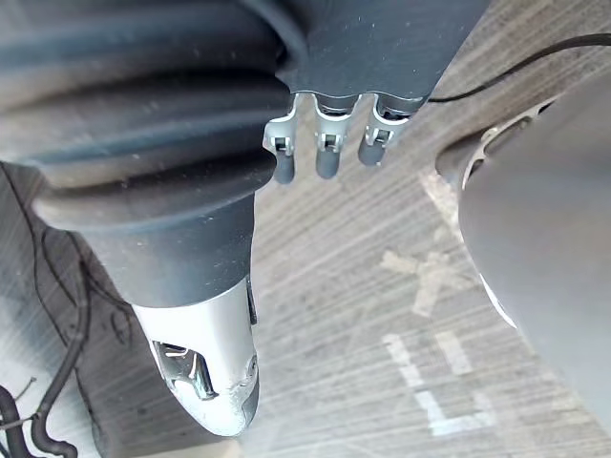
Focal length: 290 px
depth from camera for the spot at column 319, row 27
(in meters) 0.064 m.
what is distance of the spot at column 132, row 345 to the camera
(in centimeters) 123.3 cm.
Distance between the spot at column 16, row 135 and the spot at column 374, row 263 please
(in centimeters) 69.5 cm.
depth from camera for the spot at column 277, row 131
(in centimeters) 15.8 cm.
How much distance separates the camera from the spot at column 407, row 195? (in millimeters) 617 mm.
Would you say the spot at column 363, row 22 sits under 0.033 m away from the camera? No.
